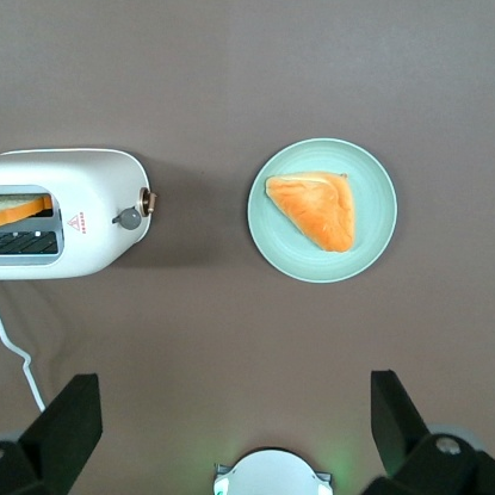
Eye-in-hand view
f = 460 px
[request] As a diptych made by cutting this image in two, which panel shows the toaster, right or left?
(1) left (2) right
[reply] 1
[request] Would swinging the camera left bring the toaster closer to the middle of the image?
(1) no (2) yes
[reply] 2
